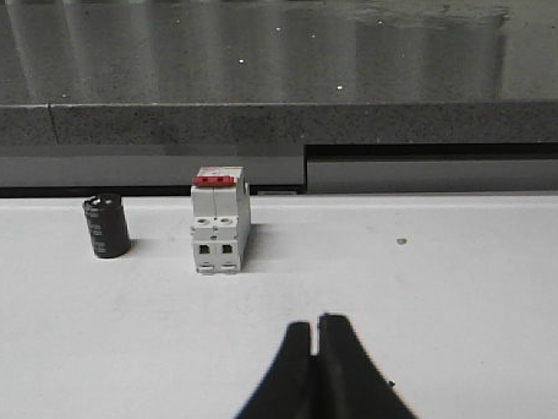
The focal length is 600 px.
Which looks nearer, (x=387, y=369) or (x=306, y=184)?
(x=387, y=369)

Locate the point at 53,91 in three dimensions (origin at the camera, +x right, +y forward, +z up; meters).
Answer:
(-0.221, 0.607, 0.116)

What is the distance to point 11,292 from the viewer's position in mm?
475

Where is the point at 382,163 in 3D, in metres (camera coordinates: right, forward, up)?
(0.100, 0.575, 0.044)

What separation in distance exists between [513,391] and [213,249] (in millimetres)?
235

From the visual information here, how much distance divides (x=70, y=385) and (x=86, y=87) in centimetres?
33.5

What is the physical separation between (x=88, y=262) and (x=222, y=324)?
14.8cm

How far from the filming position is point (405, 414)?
8.0 cm

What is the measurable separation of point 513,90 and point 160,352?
0.38 metres

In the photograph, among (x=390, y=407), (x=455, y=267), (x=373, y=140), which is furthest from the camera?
(x=373, y=140)

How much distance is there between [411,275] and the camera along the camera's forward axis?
0.46 meters

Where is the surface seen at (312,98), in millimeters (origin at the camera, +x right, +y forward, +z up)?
(31, 551, 102)

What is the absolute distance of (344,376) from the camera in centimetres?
9.0

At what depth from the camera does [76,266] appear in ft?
1.65

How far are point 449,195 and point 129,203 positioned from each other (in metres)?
0.31

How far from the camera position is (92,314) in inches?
17.51

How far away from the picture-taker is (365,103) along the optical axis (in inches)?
21.04

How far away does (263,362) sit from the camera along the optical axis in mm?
387

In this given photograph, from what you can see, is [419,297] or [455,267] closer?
[419,297]

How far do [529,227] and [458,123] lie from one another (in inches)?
4.33

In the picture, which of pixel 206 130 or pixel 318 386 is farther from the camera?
pixel 206 130

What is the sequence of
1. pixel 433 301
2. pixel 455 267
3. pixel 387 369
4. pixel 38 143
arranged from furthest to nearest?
pixel 38 143, pixel 455 267, pixel 433 301, pixel 387 369

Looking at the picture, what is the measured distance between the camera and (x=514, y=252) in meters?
0.48
